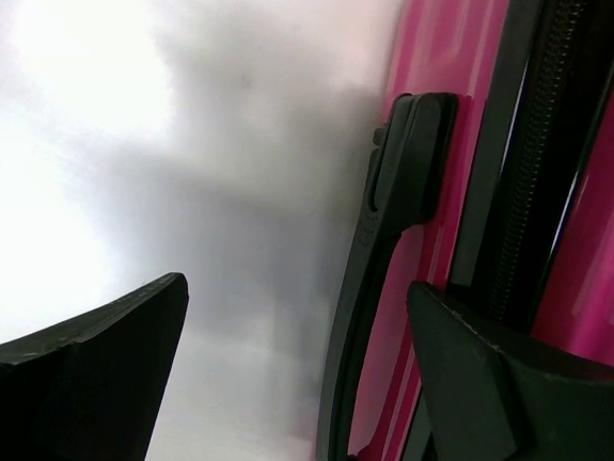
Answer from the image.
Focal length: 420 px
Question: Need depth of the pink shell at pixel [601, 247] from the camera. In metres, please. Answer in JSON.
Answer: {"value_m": 0.100}

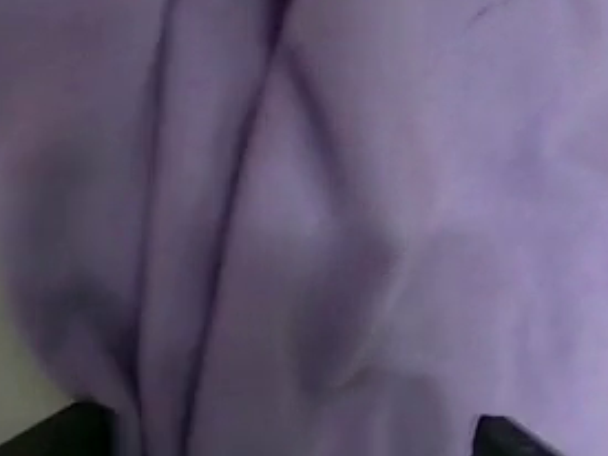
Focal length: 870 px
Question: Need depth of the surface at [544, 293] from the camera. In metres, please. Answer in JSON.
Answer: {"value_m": 0.182}

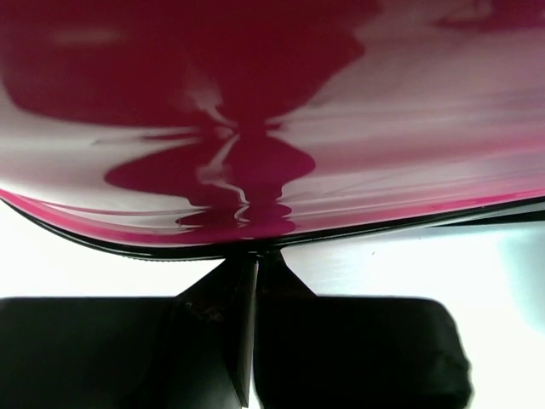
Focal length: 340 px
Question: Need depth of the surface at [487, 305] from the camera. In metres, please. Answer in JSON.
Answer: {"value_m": 0.259}

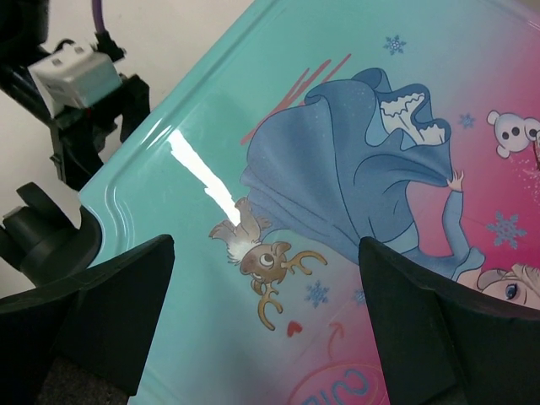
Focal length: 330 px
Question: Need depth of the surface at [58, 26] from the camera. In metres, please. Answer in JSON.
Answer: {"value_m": 0.508}

